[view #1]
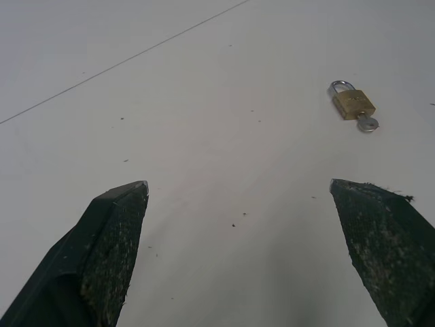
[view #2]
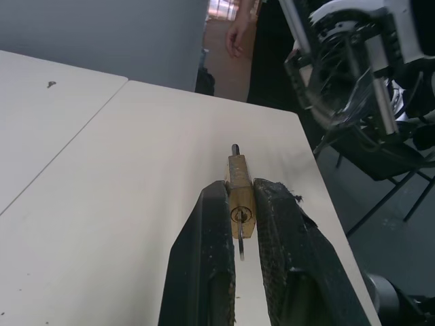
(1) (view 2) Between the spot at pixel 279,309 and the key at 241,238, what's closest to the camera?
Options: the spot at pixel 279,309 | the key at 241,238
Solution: the spot at pixel 279,309
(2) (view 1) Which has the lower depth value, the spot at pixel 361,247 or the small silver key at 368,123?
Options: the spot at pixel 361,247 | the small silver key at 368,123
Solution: the spot at pixel 361,247
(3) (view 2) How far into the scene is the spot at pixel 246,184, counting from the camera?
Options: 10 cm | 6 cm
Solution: 10 cm
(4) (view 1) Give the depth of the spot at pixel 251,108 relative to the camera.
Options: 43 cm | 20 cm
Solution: 20 cm
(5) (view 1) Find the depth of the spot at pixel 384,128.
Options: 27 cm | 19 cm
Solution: 19 cm
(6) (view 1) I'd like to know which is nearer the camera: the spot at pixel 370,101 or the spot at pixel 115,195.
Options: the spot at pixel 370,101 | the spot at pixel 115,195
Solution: the spot at pixel 115,195
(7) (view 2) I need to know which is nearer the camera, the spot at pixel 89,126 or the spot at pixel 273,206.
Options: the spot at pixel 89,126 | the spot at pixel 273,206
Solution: the spot at pixel 273,206
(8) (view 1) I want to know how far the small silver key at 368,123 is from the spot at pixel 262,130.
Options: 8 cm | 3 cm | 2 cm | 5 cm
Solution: 8 cm
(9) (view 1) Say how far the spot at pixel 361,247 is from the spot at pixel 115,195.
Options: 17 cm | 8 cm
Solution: 8 cm
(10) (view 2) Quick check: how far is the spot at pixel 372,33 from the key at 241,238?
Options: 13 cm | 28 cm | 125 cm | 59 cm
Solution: 13 cm
